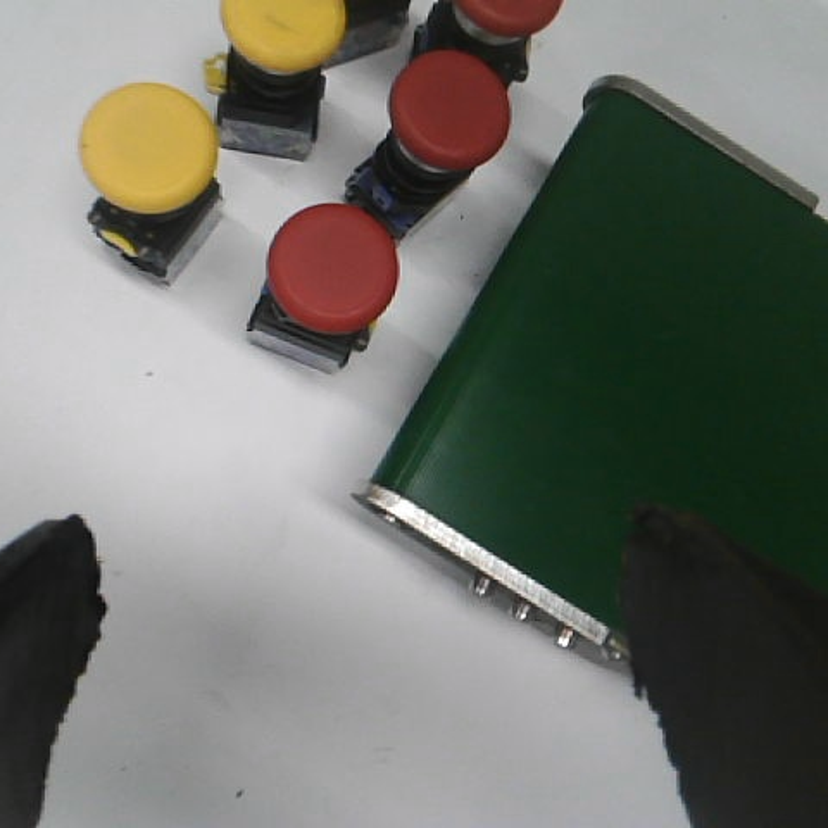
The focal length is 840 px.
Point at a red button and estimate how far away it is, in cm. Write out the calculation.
Location: (333, 257)
Opposite edges: (268, 269), (397, 269)
Apparent span = 397 − 268 = 129 px
Actual span ≈ 3.7 cm
Depth = focal length × actual span / apparent span = 840 × 3.7 / 129 = 24.1 cm
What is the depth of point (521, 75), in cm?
30.1
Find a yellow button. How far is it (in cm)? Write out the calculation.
Location: (149, 137)
Opposite edges: (80, 148), (216, 148)
Apparent span = 216 − 80 = 136 px
Actual span ≈ 3.7 cm
Depth = focal length × actual span / apparent span = 840 × 3.7 / 136 = 22.9 cm
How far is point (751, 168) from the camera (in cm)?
27.5
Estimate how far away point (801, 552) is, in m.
0.255
